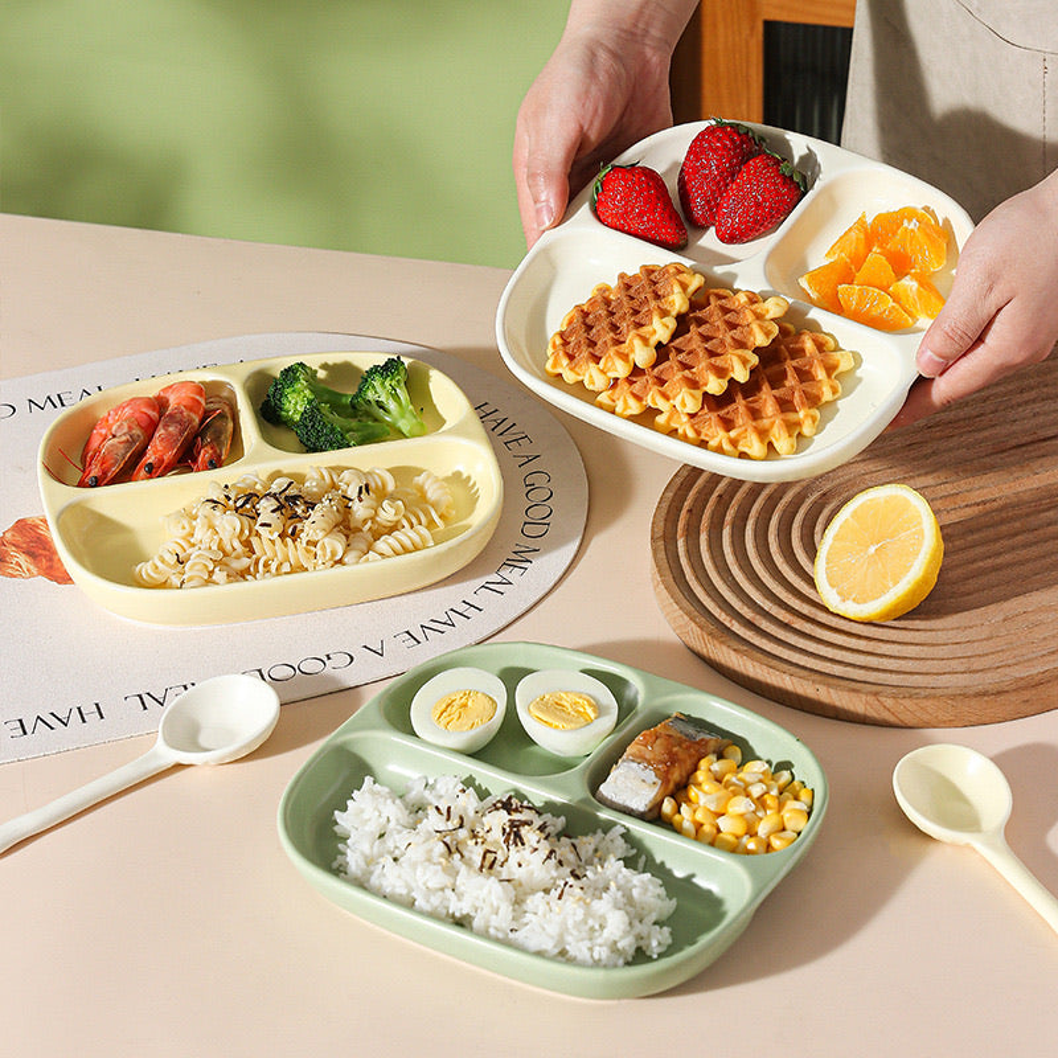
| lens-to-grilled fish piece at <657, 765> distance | 71.6 centimeters. |
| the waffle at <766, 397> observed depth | 81.7 centimeters. |
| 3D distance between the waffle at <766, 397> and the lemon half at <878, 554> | 8.2 centimeters. |
